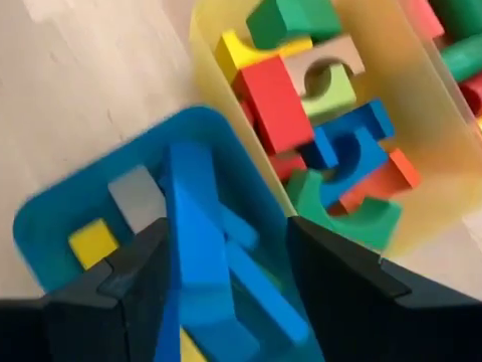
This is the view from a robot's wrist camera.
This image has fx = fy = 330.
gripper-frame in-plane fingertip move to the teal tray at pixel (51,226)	9.6 cm to the left, 3.8 cm down
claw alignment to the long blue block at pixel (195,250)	1.1 cm to the left, 4.4 cm down
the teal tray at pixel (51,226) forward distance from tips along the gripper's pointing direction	7.7 cm
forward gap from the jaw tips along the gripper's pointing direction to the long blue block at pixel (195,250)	6.1 cm
